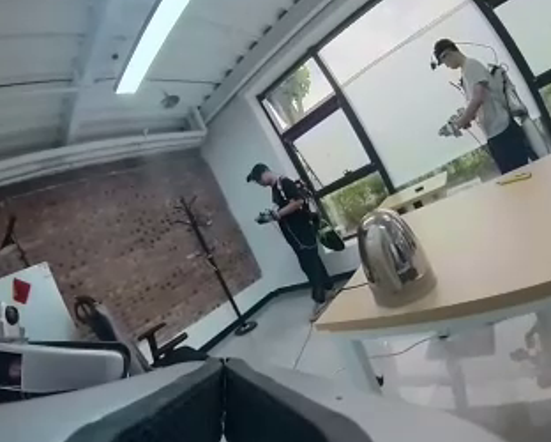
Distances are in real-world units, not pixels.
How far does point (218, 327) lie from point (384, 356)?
198.3 centimetres

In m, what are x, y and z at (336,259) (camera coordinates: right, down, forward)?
(0.717, 0.439, 3.131)

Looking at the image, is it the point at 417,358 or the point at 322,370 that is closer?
the point at 417,358

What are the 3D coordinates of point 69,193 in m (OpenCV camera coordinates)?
(-2.106, -0.304, 2.244)

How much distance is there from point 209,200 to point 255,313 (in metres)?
1.628

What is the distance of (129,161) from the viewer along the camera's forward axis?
2866mm

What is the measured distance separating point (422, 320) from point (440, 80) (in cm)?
267.1

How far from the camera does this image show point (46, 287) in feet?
4.696

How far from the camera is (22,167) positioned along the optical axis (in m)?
1.706

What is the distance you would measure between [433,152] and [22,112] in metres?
3.876

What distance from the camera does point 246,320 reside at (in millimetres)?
3241

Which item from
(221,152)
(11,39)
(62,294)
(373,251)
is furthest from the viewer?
(221,152)

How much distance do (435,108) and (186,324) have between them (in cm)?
336.9

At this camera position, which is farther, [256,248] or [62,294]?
[256,248]

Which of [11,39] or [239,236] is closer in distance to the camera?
[11,39]

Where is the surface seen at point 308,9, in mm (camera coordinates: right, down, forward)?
(396, -2062, 2278)

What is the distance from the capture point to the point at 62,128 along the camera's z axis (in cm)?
211.6

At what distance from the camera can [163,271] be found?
2701mm

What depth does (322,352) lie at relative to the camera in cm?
188.0

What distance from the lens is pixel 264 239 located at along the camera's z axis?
3613 mm

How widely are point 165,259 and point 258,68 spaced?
243.3 centimetres

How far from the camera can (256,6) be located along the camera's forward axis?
2.136 meters

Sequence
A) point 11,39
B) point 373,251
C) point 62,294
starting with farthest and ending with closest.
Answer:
point 62,294 → point 11,39 → point 373,251
